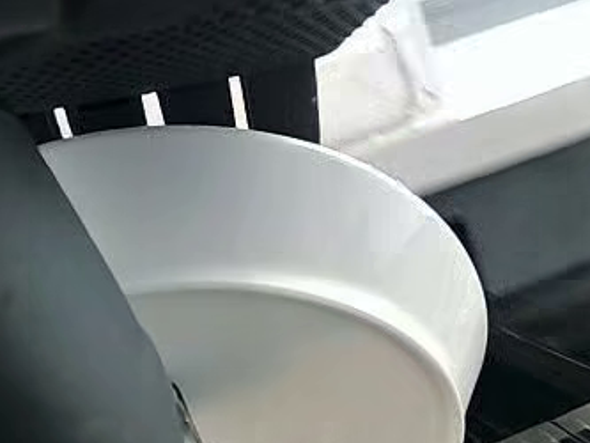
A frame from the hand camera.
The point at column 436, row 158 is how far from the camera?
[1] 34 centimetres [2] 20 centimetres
1
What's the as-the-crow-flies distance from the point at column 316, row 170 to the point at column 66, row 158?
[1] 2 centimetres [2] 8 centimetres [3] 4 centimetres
3
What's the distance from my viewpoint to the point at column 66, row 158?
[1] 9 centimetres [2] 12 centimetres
1
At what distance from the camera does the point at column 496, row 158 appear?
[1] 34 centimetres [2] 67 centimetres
1
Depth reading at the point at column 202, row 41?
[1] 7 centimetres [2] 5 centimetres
1
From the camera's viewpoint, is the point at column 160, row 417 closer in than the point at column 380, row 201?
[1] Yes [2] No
1
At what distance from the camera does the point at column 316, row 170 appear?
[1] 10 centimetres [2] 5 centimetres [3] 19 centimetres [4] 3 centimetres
1
